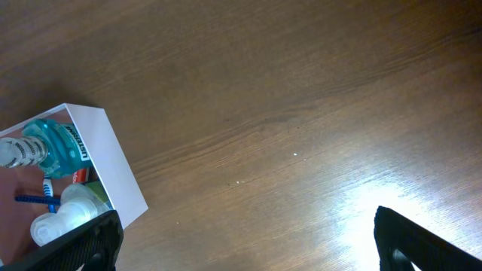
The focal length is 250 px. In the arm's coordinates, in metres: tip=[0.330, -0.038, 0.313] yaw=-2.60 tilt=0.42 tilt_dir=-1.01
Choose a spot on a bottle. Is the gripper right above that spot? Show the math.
Bottle: at (49, 147)
Going straight down, the gripper lands at: (241, 153)
Error right in the picture ~ -0.227 m
Error up in the picture ~ 0.017 m
Picture right, in the arm's axes = (cos(yaw), sin(yaw)) = (cos(-2.60), sin(-2.60)) = (-0.857, -0.516)
Picture up, in the arm's axes = (-sin(yaw), cos(yaw)) = (0.516, -0.857)
Move = error right * picture right + error up * picture up = -0.227 * (-0.857, -0.516) + 0.017 * (0.516, -0.857) = (0.203, 0.103) m
Target = tip + move = (0.330, -0.038) + (0.203, 0.103) = (0.533, 0.065) m
Distance to move = sqrt(0.203**2 + 0.103**2) = 0.228 m
Lined up (within 0.02 m)? 0.228 >= 0.02, so no
